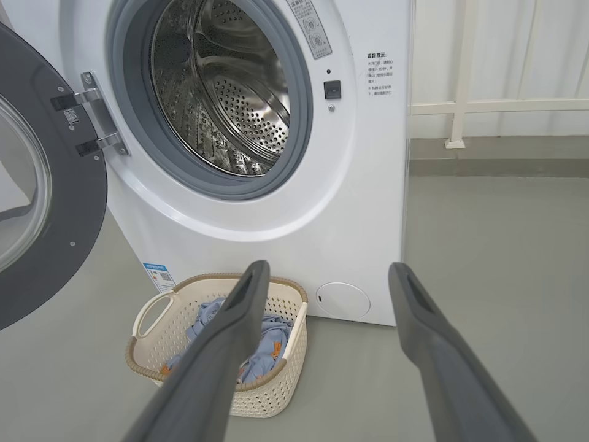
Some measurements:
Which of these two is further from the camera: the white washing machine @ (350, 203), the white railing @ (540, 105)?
white railing
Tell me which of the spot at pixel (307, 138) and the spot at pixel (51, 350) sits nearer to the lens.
spot at pixel (307, 138)
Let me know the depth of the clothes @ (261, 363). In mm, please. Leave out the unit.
501
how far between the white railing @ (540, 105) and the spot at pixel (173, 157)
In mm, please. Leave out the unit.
1149
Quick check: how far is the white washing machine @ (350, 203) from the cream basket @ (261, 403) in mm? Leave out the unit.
314
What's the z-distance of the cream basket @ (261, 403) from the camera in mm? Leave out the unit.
439
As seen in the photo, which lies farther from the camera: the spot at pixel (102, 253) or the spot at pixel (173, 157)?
spot at pixel (102, 253)
